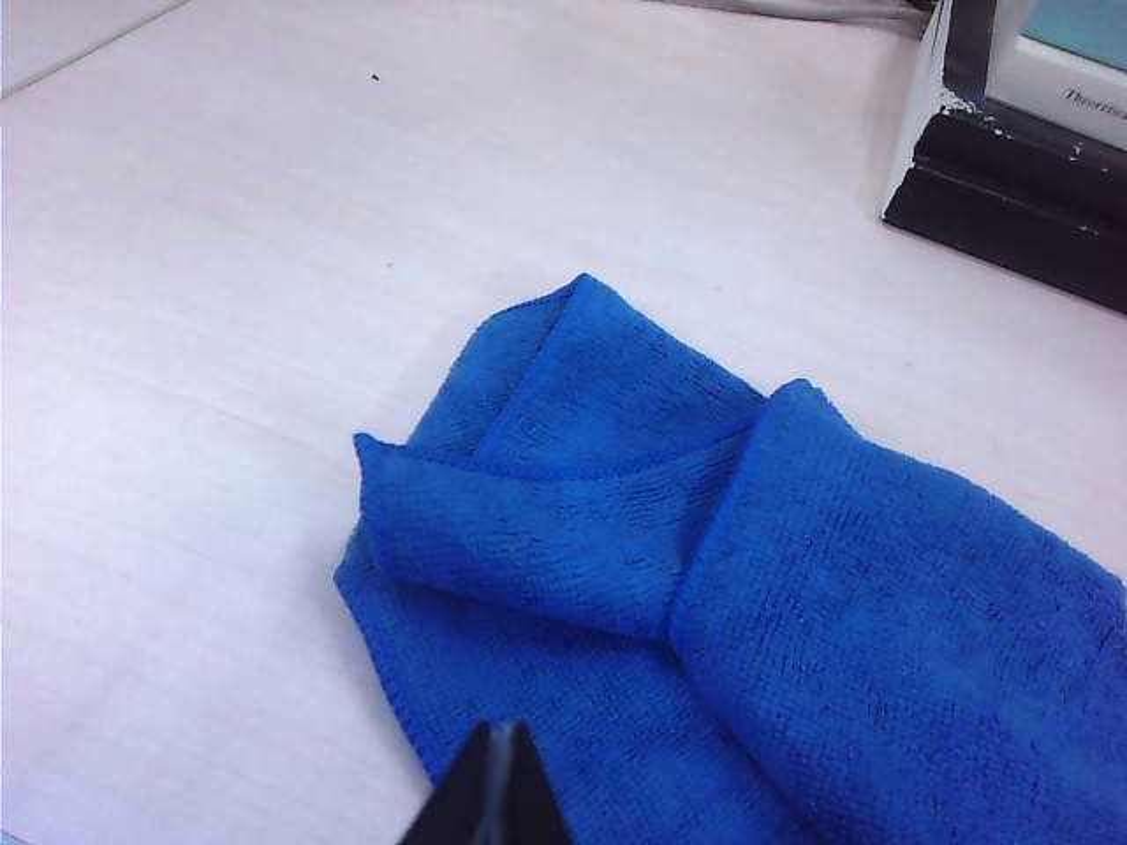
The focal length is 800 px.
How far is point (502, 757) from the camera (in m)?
0.085
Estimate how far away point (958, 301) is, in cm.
31.7
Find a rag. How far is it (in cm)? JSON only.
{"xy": [738, 597], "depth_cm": 18.1}
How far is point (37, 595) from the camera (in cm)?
18.1
